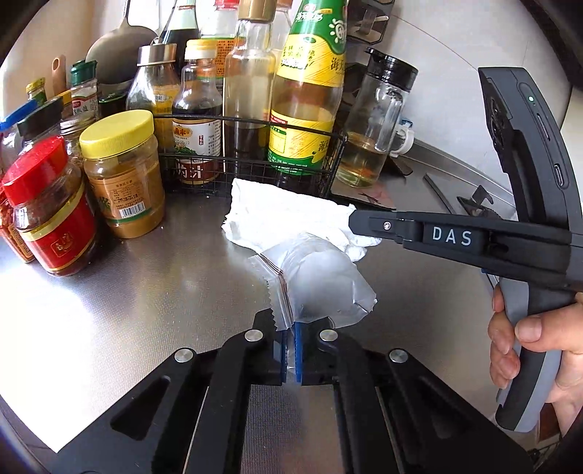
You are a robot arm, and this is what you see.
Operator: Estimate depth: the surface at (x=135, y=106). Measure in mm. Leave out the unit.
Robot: 159
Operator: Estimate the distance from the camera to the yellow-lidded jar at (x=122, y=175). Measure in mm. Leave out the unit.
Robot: 135
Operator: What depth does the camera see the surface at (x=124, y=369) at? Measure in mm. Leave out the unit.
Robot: 105
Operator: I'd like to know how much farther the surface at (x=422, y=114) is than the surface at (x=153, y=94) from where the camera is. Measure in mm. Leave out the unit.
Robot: 269
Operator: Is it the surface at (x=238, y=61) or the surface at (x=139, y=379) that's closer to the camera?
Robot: surface at (x=139, y=379)
